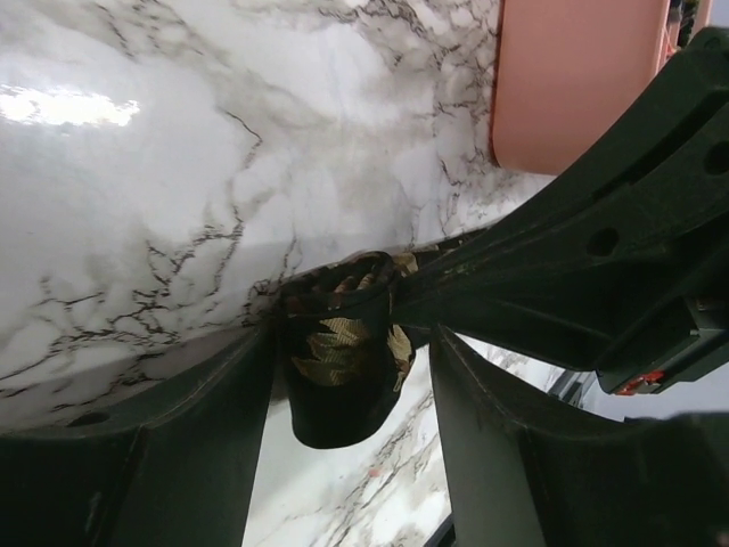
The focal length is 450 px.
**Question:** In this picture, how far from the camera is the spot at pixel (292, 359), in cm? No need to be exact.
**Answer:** about 14 cm

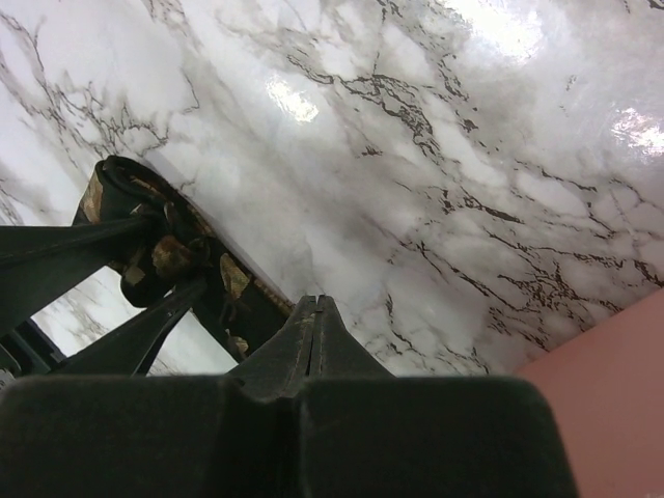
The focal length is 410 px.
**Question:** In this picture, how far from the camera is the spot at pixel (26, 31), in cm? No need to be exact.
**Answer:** about 21 cm

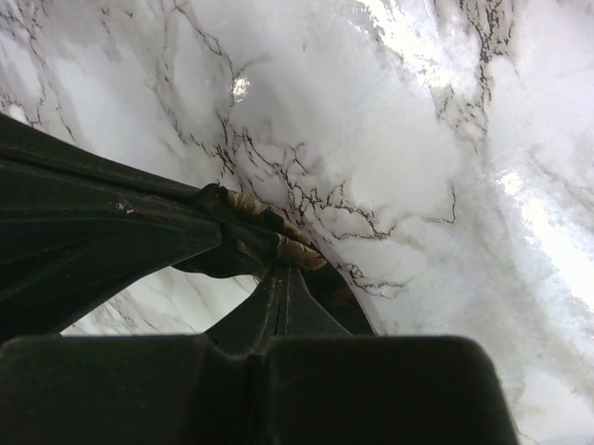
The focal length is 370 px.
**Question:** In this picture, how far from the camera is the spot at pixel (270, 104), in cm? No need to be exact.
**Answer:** about 16 cm

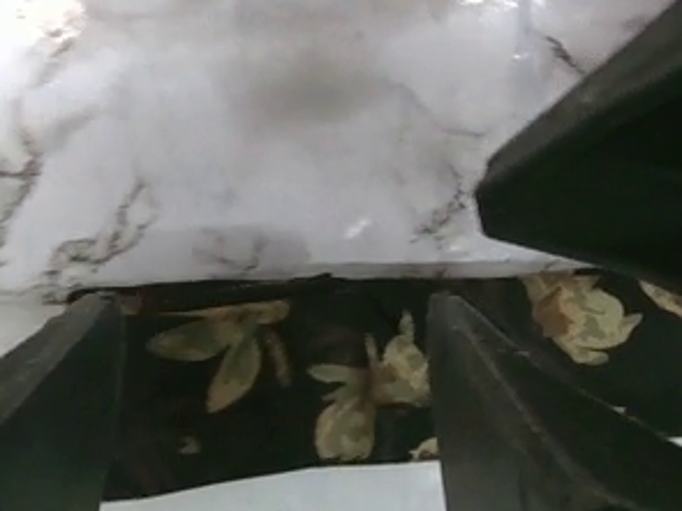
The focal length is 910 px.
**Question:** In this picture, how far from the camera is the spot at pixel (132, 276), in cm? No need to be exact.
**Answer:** about 21 cm

